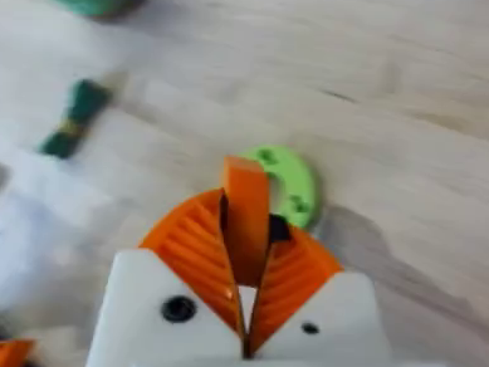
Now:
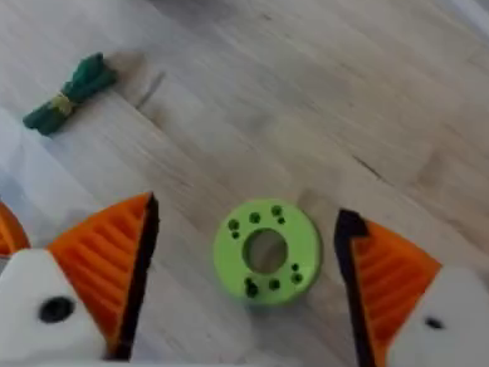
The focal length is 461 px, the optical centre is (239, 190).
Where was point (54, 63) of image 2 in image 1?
[56, 101]
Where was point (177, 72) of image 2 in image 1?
[156, 73]
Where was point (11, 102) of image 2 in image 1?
[27, 142]
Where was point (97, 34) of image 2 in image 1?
[81, 65]
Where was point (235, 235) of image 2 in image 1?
hidden
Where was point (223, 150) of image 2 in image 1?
[208, 123]
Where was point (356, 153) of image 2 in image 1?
[322, 87]
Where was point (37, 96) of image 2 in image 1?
[47, 132]
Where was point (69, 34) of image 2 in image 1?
[63, 74]
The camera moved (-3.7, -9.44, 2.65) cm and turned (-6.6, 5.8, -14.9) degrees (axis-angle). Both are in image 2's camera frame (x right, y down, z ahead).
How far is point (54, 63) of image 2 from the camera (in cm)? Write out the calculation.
Match in image 1: (56, 101)
Lens distortion: small
Without the rotation = (56, 101) rotated by (6.6, -5.8, 14.9) degrees = (31, -15)
Shift in y = -15 - 63 = -78 px
Pixels from centre = -15 - 190 = -205 px
Depth = (focal length * move down - pixels from centre * move ahead) / shift = (461 * (-9.44) - (-205) * 2.65) / (-78) = (-4351.84 - (-543.25)) / (-78) = -3808.59 / (-78) = 48.8 cm
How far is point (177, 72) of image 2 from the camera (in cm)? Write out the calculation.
Match in image 1: (156, 73)
Lens distortion: small
Without the rotation = (156, 73) rotated by (6.6, -5.8, 14.9) degrees = (145, -13)
Shift in y = -13 - 72 = -85 px
Pixels from centre = -13 - 190 = -203 px
Depth = (focal length * move down - pixels from centre * move ahead) / shift = (461 * (-9.44) - (-203) * 2.65) / (-85) = (-4351.84 - (-537.95)) / (-85) = -3813.89 / (-85) = 44.9 cm
